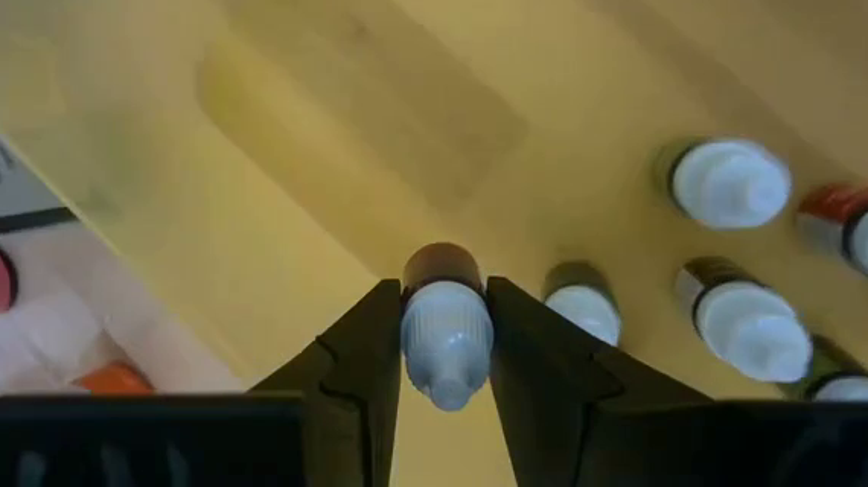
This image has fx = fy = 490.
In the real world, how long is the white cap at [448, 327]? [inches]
0.9 in.
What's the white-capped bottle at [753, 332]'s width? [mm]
About 18 mm, judging by the image.
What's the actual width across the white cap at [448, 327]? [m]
Around 0.015 m across.
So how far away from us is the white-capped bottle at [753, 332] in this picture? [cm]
Maybe 9.8 cm.
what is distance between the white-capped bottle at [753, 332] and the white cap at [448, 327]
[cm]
About 6.4 cm, straight-line.
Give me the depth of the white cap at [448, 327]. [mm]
Roughly 84 mm.
